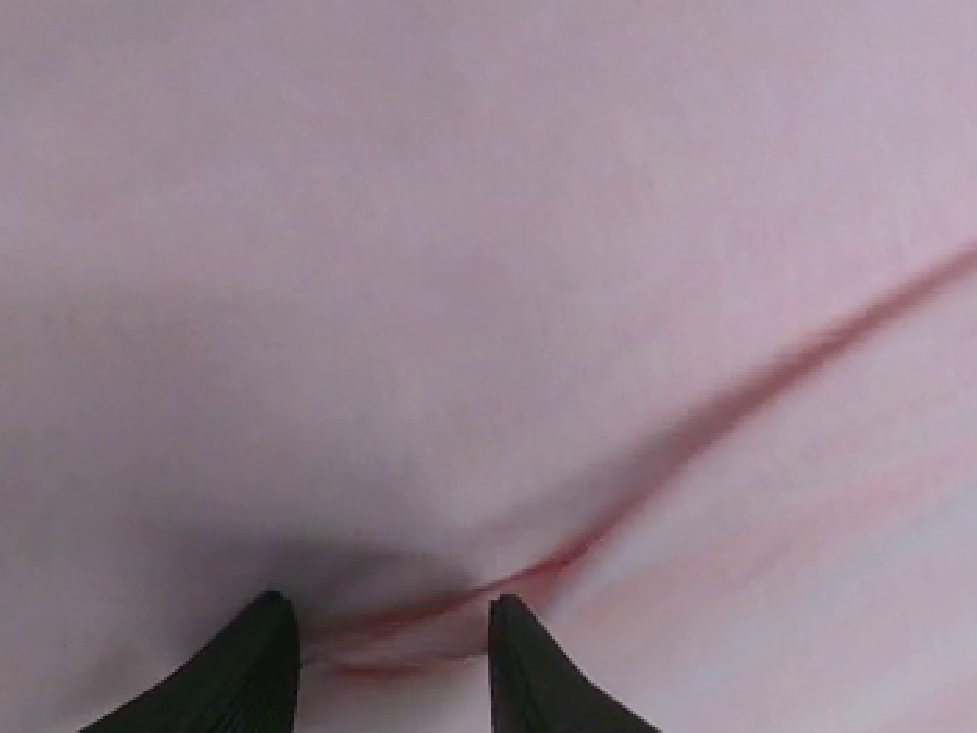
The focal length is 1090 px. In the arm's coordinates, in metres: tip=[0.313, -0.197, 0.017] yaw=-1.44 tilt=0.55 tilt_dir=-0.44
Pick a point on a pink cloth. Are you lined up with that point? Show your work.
Pink cloth: at (734, 231)
Spot straight below the gripper: (376, 584)
Error right in the picture ≈ 0.051 m
Error up in the picture ≈ 0.046 m
Picture right, in the arm's axes = (cos(yaw), sin(yaw)) = (cos(-1.44), sin(-1.44)) = (0.130, -0.991)
Picture up, in the arm's axes = (-sin(yaw), cos(yaw)) = (0.991, 0.130)
Move = error right · picture right + error up · picture up = 0.051 · (0.130, -0.991) + 0.046 · (0.991, 0.130) = (0.052, -0.045) m
Goal = tip + move = (0.313, -0.197) + (0.052, -0.045) = (0.365, -0.242) m
Length of the move = √(0.052² + (-0.045)²) = 0.069 m
Lined up (within 0.02 m)? 0.069 ≥ 0.02, so no
